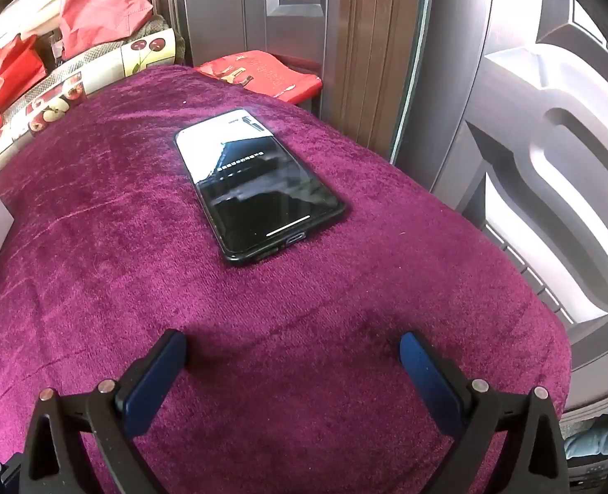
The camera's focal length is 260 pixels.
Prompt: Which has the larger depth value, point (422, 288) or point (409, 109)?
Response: point (409, 109)

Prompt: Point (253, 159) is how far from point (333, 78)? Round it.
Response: 43 cm

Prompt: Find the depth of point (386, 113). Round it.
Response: 30 cm

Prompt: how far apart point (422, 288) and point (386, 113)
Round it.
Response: 27 cm

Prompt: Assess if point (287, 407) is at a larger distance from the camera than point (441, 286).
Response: nope

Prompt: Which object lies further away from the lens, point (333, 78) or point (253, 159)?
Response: point (333, 78)

